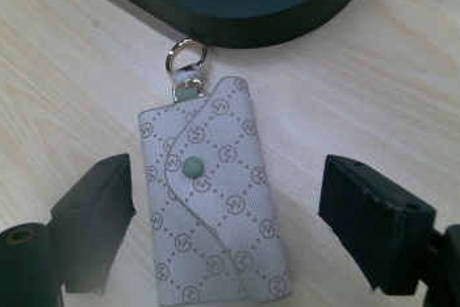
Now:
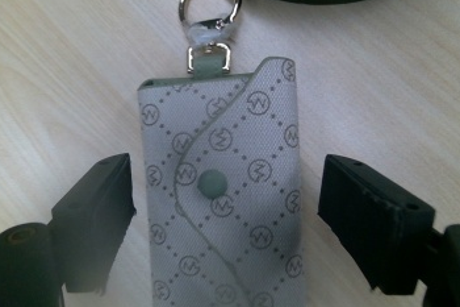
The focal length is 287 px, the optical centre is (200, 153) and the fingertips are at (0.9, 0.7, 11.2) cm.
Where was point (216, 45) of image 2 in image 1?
[192, 81]
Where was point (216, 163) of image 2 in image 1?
[194, 152]
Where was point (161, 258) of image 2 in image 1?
[159, 242]
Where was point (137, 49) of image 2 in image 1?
[138, 95]
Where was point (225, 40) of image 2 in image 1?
[199, 77]
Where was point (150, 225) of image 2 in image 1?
[151, 216]
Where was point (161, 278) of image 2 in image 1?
[161, 260]
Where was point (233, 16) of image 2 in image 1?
[201, 61]
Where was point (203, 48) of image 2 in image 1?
[183, 84]
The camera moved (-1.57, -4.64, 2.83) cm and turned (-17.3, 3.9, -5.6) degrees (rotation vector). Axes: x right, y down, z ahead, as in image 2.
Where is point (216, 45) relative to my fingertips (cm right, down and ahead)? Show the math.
Same point in image 1: (192, 81)
Lens distortion: small
Without the rotation = (192, 81) rotated by (17.3, -3.9, 5.6) degrees = (183, -24)
Parallax in y = -24 - 45 = -69 px
Pixels from centre = -24 - 153 = -177 px
Depth = (focal length × move down - pixels from centre × move ahead) / parallax = (287 × (-4.64) - (-177) × 2.83) / (-69) = (-1331.68 - (-500.91)) / (-69) = -830.77 / (-69) = 12.0 cm
Right of the camera = (x - centre x) × depth / focal length = (216 - 200) × 12.0 / 287 = 0.7 cm
Down from the camera = (y - centre y) × depth / focal length = (45 - 153) × 12.0 / 287 = -4.5 cm
Offset = (right, down, depth) - fingertips = (0.7, -4.5, 12.0) - (0.9, 0.7, 11.2) = (-0.2, -5.2, 0.8) cm
Between the fingers? no
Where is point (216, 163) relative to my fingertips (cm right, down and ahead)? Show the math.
Same point in image 1: (194, 152)
Lens distortion: small
Without the rotation = (194, 152) rotated by (17.3, -3.9, 5.6) degrees = (178, 61)
Parallax in y = 61 - 163 = -102 px
Pixels from centre = 61 - 153 = -92 px
Depth = (focal length × move down - pixels from centre × move ahead) / parallax = (287 × (-4.64) - (-92) × 2.83) / (-102) = (-1331.68 - (-260.36)) / (-102) = -1071.32 / (-102) = 10.5 cm
Right of the camera = (x - centre x) × depth / focal length = (216 - 200) × 10.5 / 287 = 0.6 cm
Down from the camera = (y - centre y) × depth / focal length = (163 - 153) × 10.5 / 287 = 0.4 cm
Offset = (right, down, depth) - fingertips = (0.6, 0.4, 10.5) - (0.9, 0.7, 11.2) = (-0.3, -0.3, -0.7) cm
Between the fingers? yes
